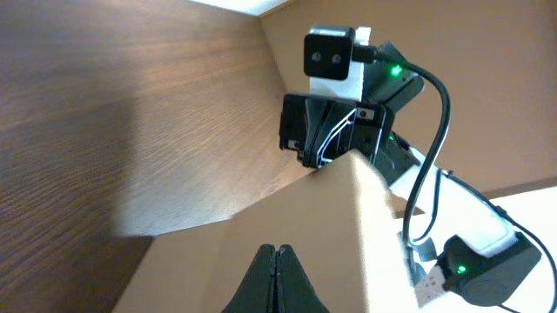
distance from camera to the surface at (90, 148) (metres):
0.270
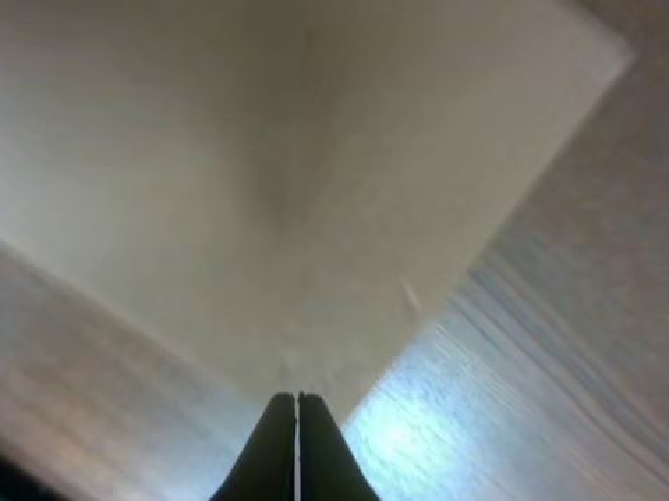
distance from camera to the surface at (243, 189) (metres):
0.242
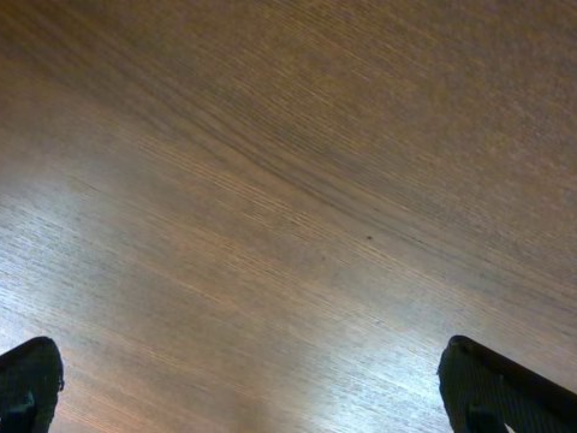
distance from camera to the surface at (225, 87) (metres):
0.246
